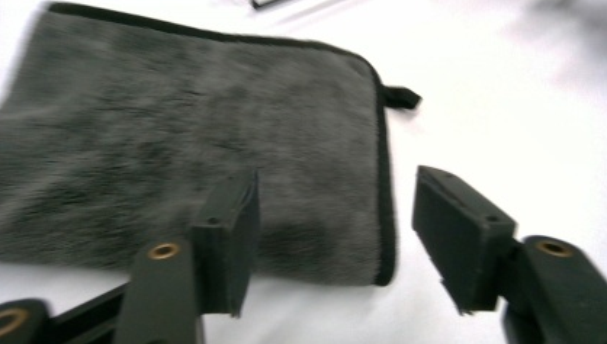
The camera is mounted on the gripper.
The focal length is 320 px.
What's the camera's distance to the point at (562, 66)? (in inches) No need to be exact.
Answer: 11 in.
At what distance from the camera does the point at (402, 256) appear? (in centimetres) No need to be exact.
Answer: 16 cm.
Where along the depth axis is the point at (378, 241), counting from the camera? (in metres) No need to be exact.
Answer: 0.15 m.
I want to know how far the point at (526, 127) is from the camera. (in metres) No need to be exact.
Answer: 0.23 m.
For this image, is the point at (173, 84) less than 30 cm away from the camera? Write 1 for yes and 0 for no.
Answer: 1
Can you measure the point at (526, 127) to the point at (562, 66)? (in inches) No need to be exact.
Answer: 4 in.
